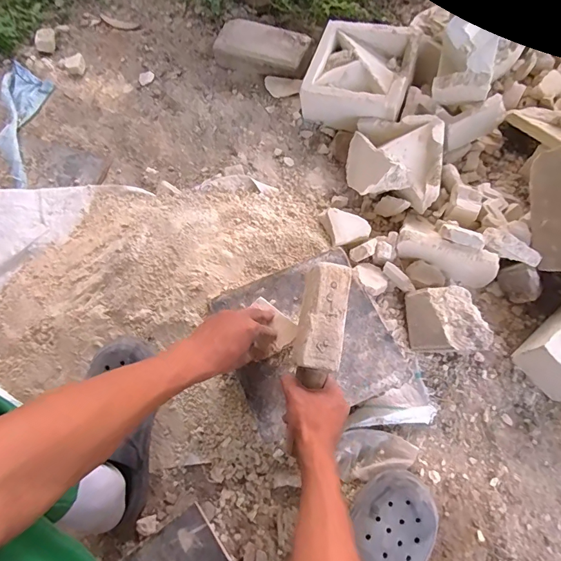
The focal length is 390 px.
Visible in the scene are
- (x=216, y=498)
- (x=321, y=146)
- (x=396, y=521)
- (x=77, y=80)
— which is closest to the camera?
(x=396, y=521)

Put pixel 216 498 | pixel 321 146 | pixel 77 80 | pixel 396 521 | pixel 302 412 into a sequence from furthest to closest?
pixel 77 80 → pixel 321 146 → pixel 216 498 → pixel 396 521 → pixel 302 412

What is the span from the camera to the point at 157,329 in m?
0.642

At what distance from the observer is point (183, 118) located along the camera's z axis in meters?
0.888

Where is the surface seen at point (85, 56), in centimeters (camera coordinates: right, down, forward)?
(-47.8, -54.9, 96.7)

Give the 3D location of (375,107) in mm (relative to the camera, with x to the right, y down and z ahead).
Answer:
(182, -331, 755)

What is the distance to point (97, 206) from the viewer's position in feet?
2.604

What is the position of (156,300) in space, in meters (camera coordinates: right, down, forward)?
(-0.204, 0.033, 0.649)

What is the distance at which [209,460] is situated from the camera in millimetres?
620

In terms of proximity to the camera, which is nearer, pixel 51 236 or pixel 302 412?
pixel 302 412

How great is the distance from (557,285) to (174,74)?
3.079 ft

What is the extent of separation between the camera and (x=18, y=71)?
916mm

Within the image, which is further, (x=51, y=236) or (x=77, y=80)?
(x=77, y=80)

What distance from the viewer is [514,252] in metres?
0.658

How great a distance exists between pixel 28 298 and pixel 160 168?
362mm

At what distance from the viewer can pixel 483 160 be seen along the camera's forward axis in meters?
0.846

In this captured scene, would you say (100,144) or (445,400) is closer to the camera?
(445,400)

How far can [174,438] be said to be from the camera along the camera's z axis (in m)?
0.626

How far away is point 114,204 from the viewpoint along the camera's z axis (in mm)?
788

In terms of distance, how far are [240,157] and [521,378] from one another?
67.0 cm

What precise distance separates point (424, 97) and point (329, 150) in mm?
215

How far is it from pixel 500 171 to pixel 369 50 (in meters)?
0.374

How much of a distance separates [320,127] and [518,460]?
72.3cm
